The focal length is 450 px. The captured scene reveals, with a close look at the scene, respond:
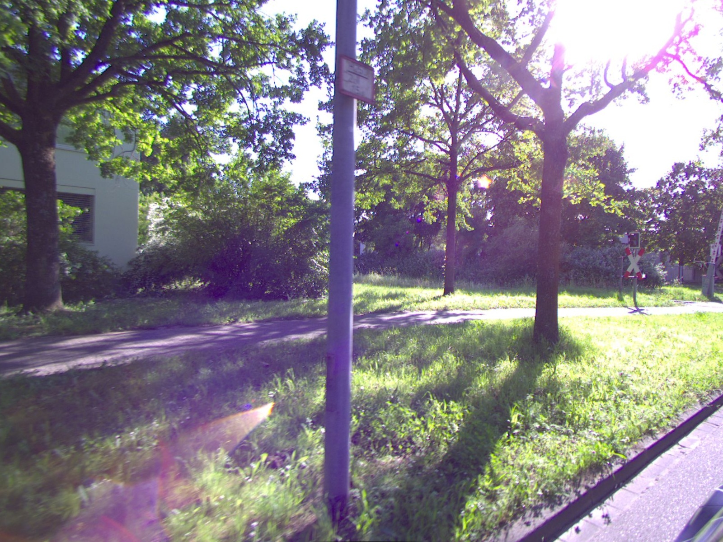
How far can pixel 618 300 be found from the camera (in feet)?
54.5

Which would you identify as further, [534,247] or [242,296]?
[534,247]

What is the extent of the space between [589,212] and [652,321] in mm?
30102

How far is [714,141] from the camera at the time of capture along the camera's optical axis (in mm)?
11102

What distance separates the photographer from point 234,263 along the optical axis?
16660 mm

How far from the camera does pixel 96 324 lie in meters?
8.07

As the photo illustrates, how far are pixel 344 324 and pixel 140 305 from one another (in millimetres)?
5781

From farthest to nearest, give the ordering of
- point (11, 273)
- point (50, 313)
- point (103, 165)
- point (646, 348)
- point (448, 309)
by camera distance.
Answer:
point (103, 165) → point (448, 309) → point (11, 273) → point (50, 313) → point (646, 348)

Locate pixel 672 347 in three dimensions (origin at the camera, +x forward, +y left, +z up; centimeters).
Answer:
(711, -499, -117)

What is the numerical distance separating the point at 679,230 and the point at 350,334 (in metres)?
53.9

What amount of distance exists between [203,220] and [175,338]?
1276 cm

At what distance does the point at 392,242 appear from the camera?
48.3 meters

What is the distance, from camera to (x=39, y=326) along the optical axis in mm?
7752

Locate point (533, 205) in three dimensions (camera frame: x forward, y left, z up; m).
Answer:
(38.70, -14.97, 5.51)

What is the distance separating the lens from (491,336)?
7.84m

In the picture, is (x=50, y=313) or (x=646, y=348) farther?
(x=50, y=313)

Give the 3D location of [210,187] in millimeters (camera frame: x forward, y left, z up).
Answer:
(16842, 5647, 3015)

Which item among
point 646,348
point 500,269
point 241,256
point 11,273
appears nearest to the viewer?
point 646,348

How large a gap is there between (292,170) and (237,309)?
750 cm

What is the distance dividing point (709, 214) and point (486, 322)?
46.1 meters

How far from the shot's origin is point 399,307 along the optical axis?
12473mm

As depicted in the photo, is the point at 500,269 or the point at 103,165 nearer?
the point at 103,165

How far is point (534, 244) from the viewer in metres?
32.0
